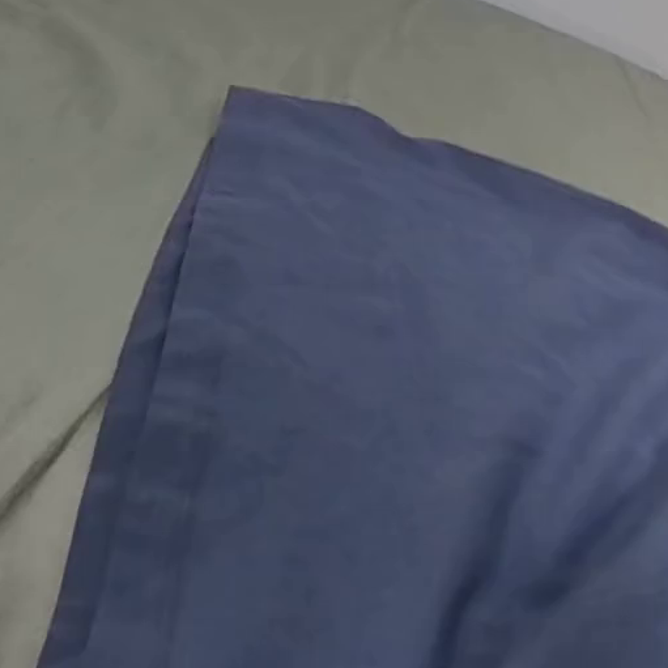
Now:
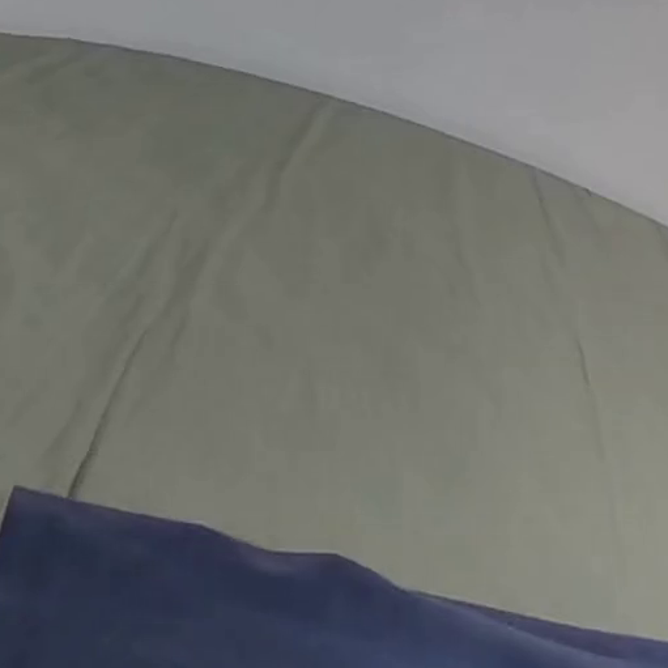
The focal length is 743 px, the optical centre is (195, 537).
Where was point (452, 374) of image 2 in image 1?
[570, 166]
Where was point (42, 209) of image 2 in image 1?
[205, 25]
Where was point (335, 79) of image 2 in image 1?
out of view
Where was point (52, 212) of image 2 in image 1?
[215, 27]
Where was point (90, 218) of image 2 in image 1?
[248, 33]
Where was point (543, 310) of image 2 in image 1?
[639, 145]
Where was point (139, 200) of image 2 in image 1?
[285, 28]
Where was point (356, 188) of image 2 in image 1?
[466, 44]
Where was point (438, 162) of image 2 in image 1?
[534, 38]
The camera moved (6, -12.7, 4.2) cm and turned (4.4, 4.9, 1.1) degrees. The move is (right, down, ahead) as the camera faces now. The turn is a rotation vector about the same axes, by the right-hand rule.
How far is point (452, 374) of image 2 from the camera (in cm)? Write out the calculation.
Same point in image 1: (570, 166)
Lens distortion: too large to triangulate
Estimated depth ≈ 42.7 cm
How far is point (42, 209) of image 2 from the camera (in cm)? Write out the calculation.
Same point in image 1: (205, 25)
Lens distortion: too large to triangulate
Estimated depth ≈ 45.3 cm
